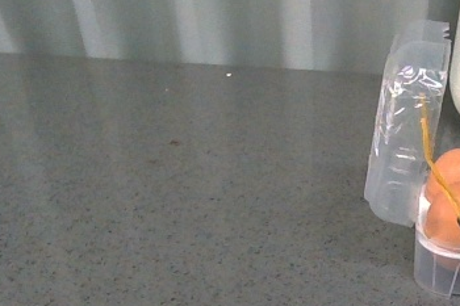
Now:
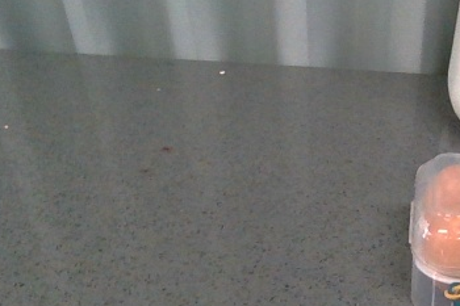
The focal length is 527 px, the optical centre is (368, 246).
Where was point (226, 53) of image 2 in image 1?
[233, 56]
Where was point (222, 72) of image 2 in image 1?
[229, 75]
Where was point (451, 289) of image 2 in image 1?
[452, 263]
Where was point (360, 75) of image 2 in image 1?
[364, 78]
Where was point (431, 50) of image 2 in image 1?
hidden
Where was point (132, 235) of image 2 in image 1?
[140, 219]
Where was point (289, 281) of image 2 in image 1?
[295, 260]
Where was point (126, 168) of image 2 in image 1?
[135, 159]
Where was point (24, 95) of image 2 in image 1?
[35, 94]
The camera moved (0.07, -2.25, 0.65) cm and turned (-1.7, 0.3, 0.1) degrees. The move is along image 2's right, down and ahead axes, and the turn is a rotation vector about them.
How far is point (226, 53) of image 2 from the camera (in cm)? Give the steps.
Same point in image 1: (233, 56)
Lens distortion: small
With the camera's turn undone = (233, 56) rotated by (1.7, -0.3, -0.1) degrees = (228, 38)
Disparity in y = 38 - 53 = -15 px
Pixels from centre = 38 - 246 = -208 px
Depth = (focal length * move down - pixels from centre * move ahead) / disparity = (527 * (-2.25) - (-208) * 0.65) / (-15) = (-1185.75 - (-135.2)) / (-15) = -1050.55 / (-15) = 70.0 cm
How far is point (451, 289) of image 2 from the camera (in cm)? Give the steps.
Same point in image 1: (452, 263)
Lens distortion: small
With the camera's turn undone = (452, 263) rotated by (1.7, -0.3, -0.1) degrees = (449, 247)
Disparity in y = 247 - 289 = -42 px
Pixels from centre = 247 - 246 = 1 px
Depth = (focal length * move down - pixels from centre * move ahead) / disparity = (527 * (-2.25) - 1 * 0.65) / (-42) = (-1185.75 - 0.65) / (-42) = -1186.4 / (-42) = 28.2 cm
